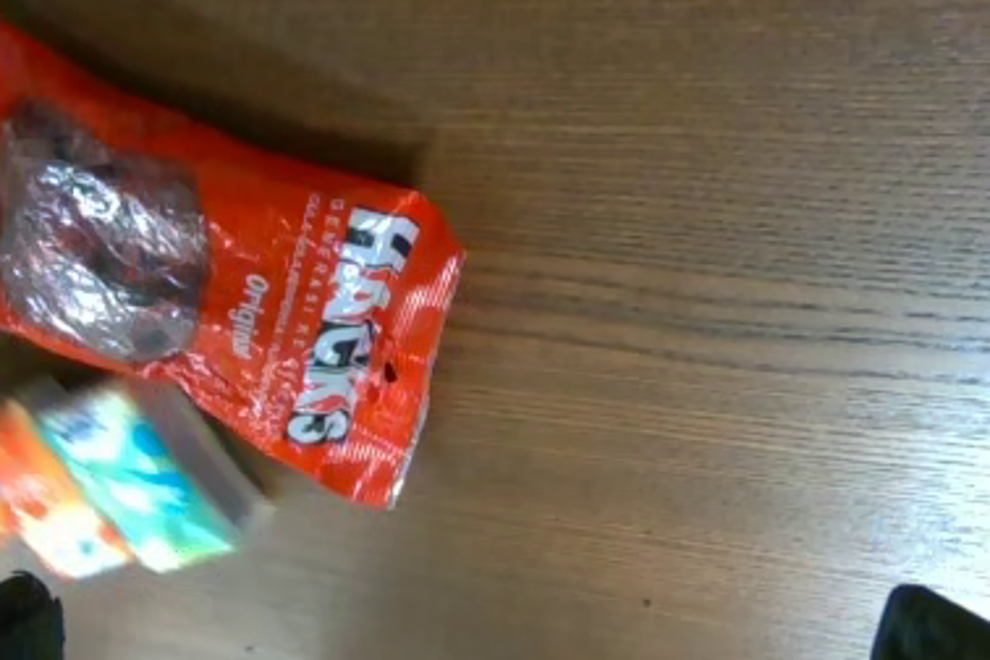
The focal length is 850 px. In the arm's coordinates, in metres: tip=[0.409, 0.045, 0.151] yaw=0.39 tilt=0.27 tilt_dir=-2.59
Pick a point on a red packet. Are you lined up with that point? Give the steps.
Red packet: at (195, 263)
Where the gripper would land: (623, 187)
Gap right in the picture ≈ -0.116 m
Gap up in the picture ≈ -0.024 m
Picture right, in the arm's axes = (cos(yaw), sin(yaw)) = (cos(0.39), sin(0.39)) = (0.925, 0.380)
Picture up, in the arm's axes = (-sin(yaw), cos(yaw)) = (-0.380, 0.925)
Move = gap right × picture right + gap up × picture up = -0.116 × (0.925, 0.380) + (-0.024) × (-0.380, 0.925) = (-0.098, -0.066) m
Target = tip + move = (0.409, 0.045) + (-0.098, -0.066) = (0.311, -0.021) m
Distance to move = √((-0.098)² + (-0.066)²) = 0.118 m
Lined up (within 0.02 m)? 0.118 ≥ 0.02, so no
